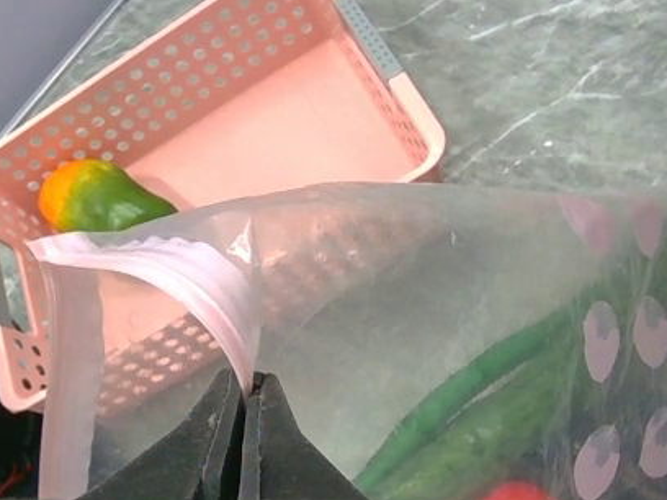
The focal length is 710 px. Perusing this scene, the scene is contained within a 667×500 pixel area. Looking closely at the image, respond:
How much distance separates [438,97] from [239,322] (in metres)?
0.387

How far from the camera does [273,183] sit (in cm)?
50.3

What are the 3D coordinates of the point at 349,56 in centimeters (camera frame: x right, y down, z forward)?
(1.0, -13.9, 52.3)

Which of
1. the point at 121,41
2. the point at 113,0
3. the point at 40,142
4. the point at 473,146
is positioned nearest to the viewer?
the point at 473,146

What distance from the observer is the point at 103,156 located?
535mm

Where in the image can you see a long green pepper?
(484, 399)

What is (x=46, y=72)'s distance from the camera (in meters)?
0.691

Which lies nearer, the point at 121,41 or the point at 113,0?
the point at 121,41

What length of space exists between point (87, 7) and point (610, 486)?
2.061 ft

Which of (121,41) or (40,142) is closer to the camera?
(40,142)

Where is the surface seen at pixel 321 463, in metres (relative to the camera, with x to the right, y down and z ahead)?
(-0.002, 0.028, 0.091)

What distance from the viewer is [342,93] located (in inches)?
20.29

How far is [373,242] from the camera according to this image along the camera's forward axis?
19.1 cm

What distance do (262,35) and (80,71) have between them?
0.219m

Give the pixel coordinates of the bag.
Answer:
(617, 383)

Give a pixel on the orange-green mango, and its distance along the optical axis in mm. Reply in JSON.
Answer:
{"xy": [95, 196], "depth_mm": 477}

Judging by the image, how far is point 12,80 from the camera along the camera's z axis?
66.9 centimetres

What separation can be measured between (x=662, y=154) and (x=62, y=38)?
1.784ft

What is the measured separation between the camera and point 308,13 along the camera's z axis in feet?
1.698

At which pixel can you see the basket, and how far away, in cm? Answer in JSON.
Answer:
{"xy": [255, 89], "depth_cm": 54.4}

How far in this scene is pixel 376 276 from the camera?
190 mm
